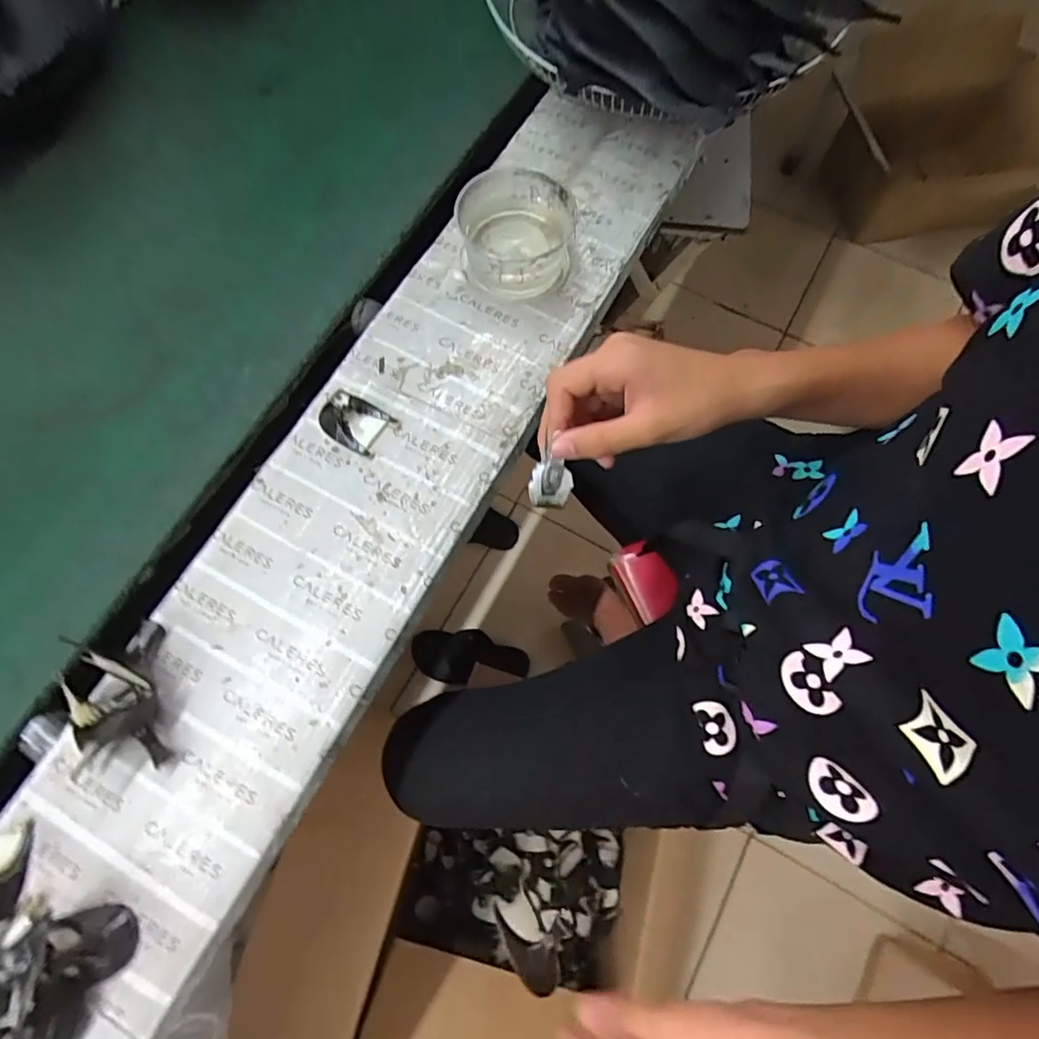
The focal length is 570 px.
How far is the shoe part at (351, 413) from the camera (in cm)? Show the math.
Opposite edges: (324, 403), (378, 438)
True size: about 6.0 cm
Apparent size = sqrt((378 - 324)^2 + (438 - 403)^2) = 64 px
Depth = focal length * true size / apparent size = 570 * 6.0 / 64 = 53.4 cm
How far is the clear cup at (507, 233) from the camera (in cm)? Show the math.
Opposite edges: (516, 166), (516, 302)
True size: about 14.0 cm
Apparent size = 302 - 166 = 136 px
Depth = focal length * true size / apparent size = 570 * 14.0 / 136 = 58.7 cm
